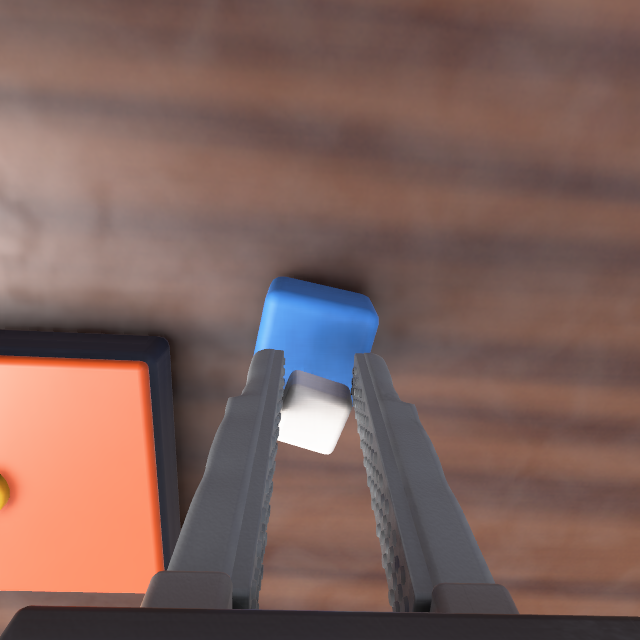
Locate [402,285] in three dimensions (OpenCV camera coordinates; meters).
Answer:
(0.040, -0.017, 0.216)

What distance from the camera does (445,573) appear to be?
7.3 cm

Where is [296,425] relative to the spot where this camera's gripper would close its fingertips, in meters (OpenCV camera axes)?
(-0.008, 0.018, -0.011)

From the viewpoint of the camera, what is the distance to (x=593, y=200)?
0.20 metres

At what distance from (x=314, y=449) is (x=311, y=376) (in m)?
0.03

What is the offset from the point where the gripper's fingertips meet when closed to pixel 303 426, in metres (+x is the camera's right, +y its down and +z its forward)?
(-0.005, 0.018, -0.011)

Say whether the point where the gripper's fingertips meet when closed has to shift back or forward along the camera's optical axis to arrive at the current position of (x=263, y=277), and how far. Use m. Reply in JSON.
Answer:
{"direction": "forward", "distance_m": 0.046}

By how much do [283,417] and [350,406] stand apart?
0.02 m

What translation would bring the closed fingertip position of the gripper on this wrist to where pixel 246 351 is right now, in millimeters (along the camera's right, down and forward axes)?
(-37, -3, 58)

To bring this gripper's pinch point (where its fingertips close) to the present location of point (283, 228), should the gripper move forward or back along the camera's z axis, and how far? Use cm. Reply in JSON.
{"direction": "forward", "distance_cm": 3.8}

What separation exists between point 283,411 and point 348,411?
23 mm

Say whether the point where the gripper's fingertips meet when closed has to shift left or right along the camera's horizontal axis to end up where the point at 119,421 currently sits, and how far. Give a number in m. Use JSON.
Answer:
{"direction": "left", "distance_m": 0.087}

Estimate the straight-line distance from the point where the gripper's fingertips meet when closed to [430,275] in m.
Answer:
0.08

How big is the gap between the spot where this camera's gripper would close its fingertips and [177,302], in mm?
89

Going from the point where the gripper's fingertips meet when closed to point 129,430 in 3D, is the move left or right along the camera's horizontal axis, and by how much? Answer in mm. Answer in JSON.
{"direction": "left", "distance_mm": 83}

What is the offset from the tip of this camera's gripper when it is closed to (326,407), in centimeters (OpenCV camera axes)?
(0.3, 1.1, -1.3)

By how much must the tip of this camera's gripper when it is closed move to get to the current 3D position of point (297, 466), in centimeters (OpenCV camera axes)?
(-1.2, 6.3, 8.1)

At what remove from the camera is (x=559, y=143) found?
0.644 ft

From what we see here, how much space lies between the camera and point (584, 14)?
180 millimetres

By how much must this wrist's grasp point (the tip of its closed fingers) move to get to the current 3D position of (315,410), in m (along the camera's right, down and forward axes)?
(-0.001, 0.012, -0.013)
